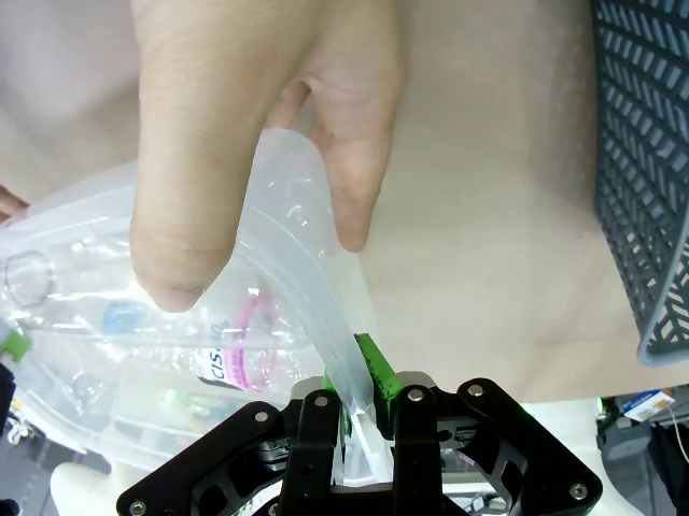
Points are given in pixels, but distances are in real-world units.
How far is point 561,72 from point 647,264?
12.4 centimetres

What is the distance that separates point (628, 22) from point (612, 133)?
7.8 cm

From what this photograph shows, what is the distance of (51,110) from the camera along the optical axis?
245mm

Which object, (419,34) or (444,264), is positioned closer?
(419,34)

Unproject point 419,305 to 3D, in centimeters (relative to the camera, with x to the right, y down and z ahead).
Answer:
(6.6, 3.6, 34.4)

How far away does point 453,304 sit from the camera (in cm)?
33.8

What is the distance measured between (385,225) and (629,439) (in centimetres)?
218.0

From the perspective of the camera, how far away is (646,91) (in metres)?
0.134

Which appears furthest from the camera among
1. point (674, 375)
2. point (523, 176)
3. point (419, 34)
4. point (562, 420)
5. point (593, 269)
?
point (562, 420)

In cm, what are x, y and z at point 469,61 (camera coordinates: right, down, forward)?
(7.3, -12.0, 20.0)

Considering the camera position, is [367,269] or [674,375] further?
[674,375]

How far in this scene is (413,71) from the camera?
210 millimetres

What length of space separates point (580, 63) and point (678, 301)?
17.0 cm

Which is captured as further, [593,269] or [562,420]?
[562,420]

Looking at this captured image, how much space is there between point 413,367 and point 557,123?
28.7cm

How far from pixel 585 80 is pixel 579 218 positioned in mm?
109

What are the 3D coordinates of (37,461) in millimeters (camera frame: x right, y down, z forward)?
(-2782, 1772, 2399)

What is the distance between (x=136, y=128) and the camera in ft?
0.835

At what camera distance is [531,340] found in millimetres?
360

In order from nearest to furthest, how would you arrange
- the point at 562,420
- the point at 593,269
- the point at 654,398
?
the point at 593,269
the point at 562,420
the point at 654,398

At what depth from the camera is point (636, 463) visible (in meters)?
1.617

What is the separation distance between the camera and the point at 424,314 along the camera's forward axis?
1.150 feet

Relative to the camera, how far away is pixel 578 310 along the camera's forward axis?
32.3 centimetres
